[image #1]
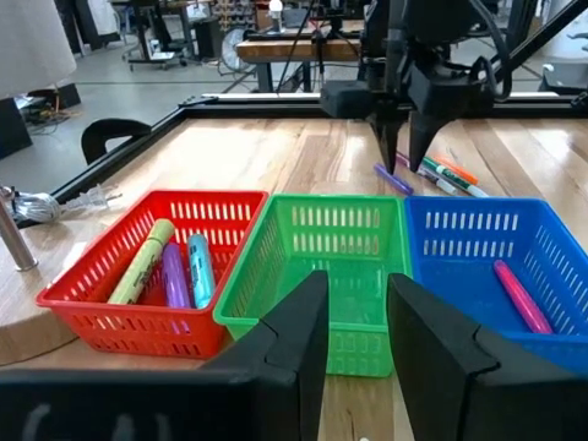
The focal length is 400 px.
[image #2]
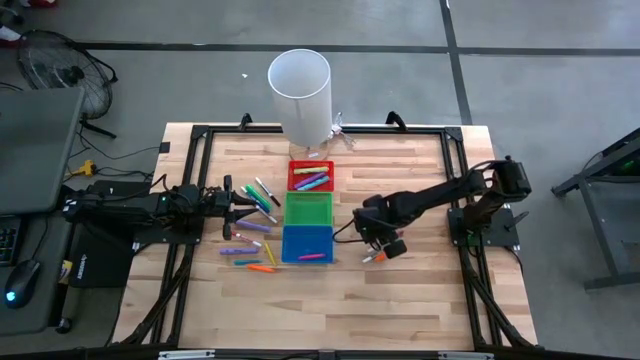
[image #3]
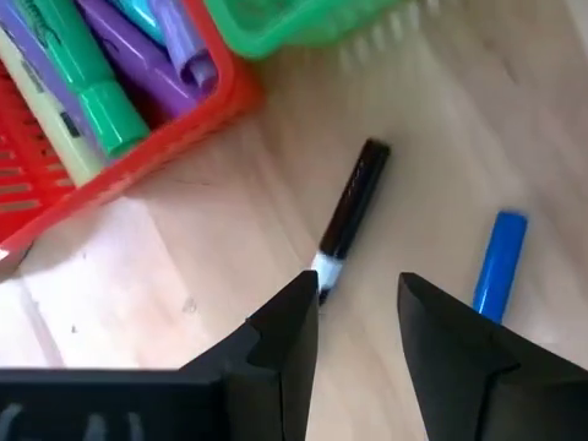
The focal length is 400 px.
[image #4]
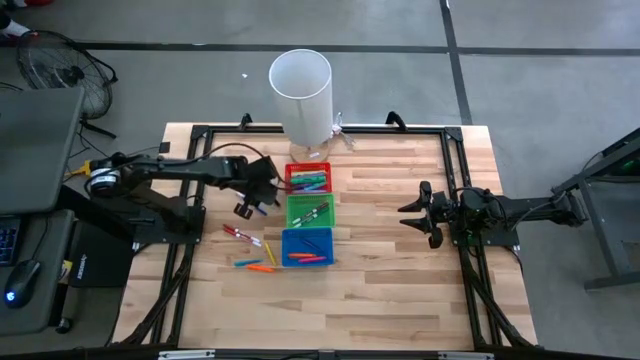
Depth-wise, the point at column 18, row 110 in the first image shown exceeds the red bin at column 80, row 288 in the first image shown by 97.9 inches.
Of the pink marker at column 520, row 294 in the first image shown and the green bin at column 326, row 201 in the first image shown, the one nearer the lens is the pink marker.
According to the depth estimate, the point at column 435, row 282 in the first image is 12.5 inches from the camera.
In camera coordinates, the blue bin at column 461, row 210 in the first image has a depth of 12.6 inches.
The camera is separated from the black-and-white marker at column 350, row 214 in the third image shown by 5.7 inches.
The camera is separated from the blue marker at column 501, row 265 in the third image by 5.1 inches.
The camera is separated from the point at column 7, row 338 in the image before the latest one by 8.8 inches.
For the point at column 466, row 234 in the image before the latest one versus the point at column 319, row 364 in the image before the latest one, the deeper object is the point at column 319, row 364 in the image before the latest one.
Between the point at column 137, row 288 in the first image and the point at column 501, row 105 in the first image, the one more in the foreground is the point at column 137, row 288 in the first image.
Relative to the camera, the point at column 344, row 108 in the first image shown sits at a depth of 15.7 inches.
